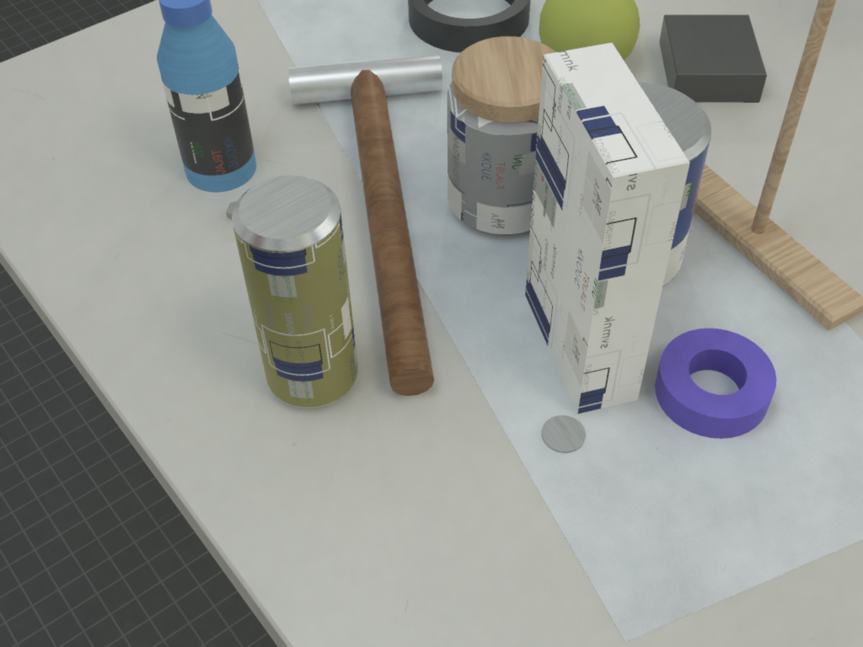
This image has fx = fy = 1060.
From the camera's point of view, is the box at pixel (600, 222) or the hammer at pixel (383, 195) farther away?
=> hammer
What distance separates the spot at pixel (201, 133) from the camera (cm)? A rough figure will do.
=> 68
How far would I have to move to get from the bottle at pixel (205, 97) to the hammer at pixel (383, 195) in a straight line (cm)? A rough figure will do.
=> 13
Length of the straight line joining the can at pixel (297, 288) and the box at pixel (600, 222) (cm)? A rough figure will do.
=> 15
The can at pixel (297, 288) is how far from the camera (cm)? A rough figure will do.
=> 52
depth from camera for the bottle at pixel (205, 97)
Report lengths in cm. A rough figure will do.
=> 66
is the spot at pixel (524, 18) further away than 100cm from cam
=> No
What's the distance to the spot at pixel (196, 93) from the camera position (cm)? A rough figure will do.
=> 66
